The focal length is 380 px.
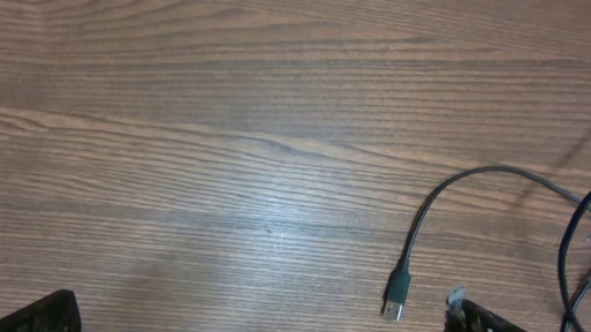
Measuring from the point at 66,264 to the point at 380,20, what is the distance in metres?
0.349

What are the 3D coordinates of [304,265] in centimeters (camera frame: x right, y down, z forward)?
(0.7, 8.0, 29.7)

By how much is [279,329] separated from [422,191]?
168mm

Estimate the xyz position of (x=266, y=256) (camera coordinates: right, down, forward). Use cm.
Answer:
(-2.3, 7.1, 29.2)

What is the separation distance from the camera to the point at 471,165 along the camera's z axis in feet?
1.158

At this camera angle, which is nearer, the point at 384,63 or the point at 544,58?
the point at 384,63

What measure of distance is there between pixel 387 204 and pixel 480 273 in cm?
9.9

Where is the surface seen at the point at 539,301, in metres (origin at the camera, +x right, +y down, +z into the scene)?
(0.210, 0.117, 0.331)

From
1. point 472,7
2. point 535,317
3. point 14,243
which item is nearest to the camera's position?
point 14,243

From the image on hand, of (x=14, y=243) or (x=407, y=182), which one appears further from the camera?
(x=407, y=182)

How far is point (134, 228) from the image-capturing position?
27.6cm

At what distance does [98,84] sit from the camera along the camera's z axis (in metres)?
0.301

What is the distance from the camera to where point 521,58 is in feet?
1.307

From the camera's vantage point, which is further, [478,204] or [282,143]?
[478,204]

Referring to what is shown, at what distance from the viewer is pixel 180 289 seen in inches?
10.70

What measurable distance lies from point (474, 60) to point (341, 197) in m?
0.201

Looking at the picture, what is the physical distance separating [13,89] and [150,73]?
0.354 feet

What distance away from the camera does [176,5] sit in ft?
1.100

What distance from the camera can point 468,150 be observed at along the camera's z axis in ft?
1.169

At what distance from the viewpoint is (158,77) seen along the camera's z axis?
0.313 m

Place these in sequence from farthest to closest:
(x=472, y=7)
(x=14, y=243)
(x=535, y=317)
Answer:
(x=472, y=7), (x=535, y=317), (x=14, y=243)

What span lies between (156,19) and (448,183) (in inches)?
11.72

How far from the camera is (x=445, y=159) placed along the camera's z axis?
0.349 meters
